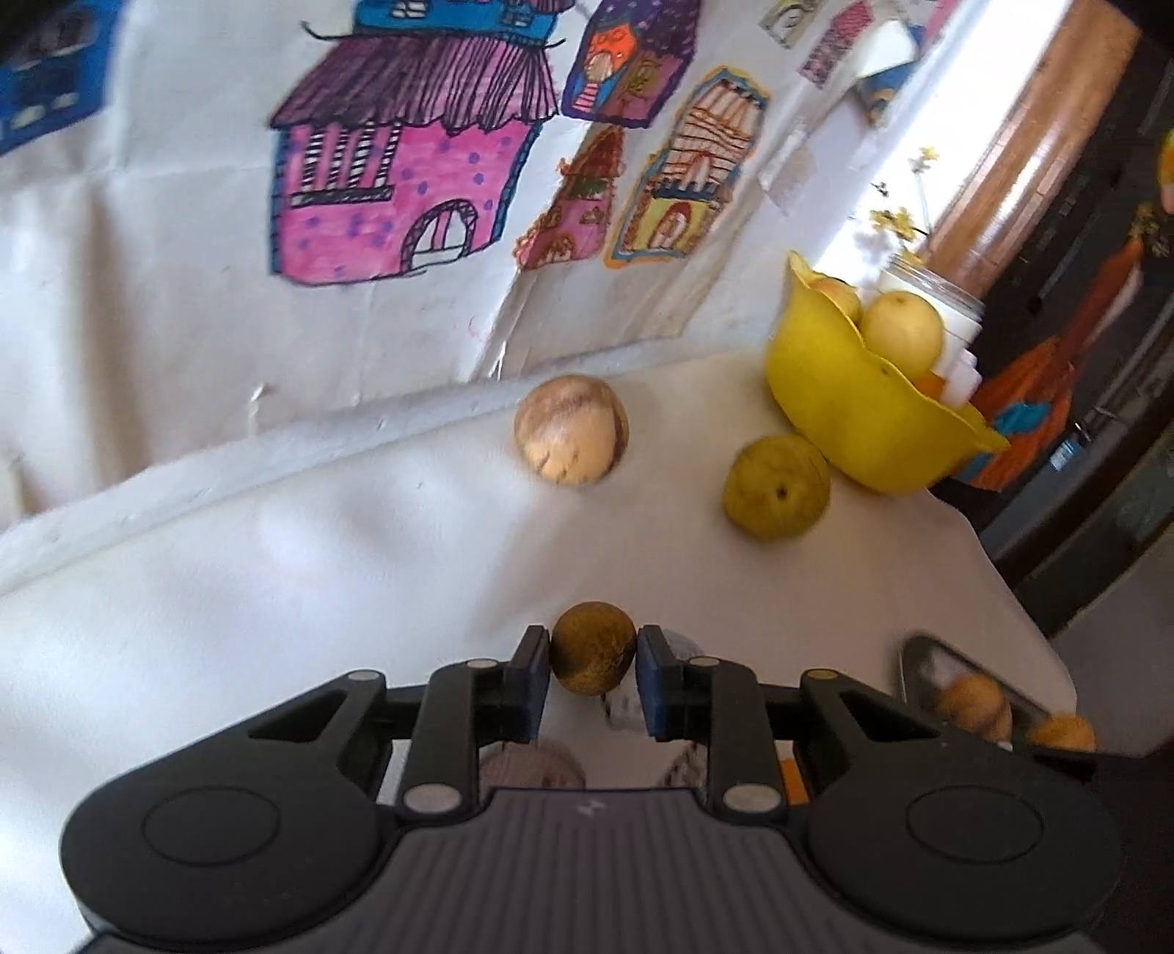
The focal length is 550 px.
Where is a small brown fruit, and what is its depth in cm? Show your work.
Pixel: (572, 422)
Opposite edges: (547, 381), (596, 480)
Size in the image = √((596 - 547)² + (480 - 381)²) = 110 px
Actual size ≈ 4.4 cm
Depth = focal length · actual size / size in the image = 550 · 4.4 / 110 = 22.0 cm
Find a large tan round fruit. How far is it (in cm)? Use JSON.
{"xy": [902, 329], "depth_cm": 26.1}
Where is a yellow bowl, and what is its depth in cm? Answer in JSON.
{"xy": [841, 395], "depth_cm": 31.8}
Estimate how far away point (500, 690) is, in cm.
10.0
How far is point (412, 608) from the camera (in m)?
0.160
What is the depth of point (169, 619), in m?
0.116
